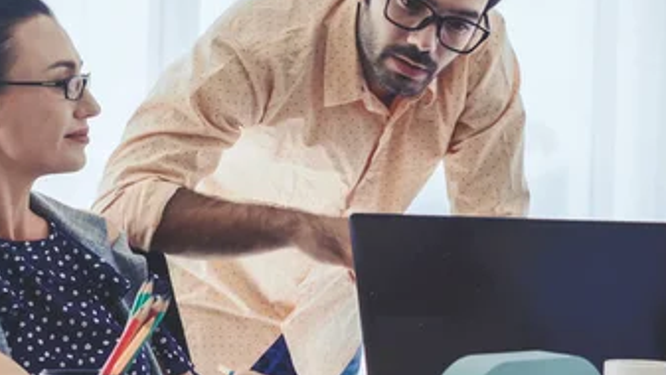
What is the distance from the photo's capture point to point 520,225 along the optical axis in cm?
156

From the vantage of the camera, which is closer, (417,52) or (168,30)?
(417,52)

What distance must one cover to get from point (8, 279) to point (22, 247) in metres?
0.06

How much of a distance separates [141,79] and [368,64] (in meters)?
0.77

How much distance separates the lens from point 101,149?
311 cm

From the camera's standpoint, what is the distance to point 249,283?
2.74 meters

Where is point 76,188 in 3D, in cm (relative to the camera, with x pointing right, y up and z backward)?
(-52, 0, -310)

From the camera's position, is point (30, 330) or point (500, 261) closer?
point (500, 261)

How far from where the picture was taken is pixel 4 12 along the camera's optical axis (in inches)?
81.2

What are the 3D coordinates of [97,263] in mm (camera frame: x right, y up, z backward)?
(-310, -100, -2034)

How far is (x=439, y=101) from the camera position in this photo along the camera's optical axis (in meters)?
2.70

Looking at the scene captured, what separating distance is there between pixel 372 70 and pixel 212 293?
502mm

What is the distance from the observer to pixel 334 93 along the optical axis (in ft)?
8.50

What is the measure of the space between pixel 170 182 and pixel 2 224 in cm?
40

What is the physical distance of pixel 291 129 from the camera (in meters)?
2.63

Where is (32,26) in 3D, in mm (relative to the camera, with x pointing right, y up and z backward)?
(-404, 217, -2089)

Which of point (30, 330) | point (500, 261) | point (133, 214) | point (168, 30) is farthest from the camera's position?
point (168, 30)

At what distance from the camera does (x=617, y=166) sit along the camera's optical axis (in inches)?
160

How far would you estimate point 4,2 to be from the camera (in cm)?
207

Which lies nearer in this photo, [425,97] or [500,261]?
[500,261]

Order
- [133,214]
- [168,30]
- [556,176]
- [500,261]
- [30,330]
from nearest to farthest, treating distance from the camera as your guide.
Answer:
[500,261]
[30,330]
[133,214]
[168,30]
[556,176]

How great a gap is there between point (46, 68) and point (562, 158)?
6.95 ft

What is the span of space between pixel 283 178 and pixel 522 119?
46 cm
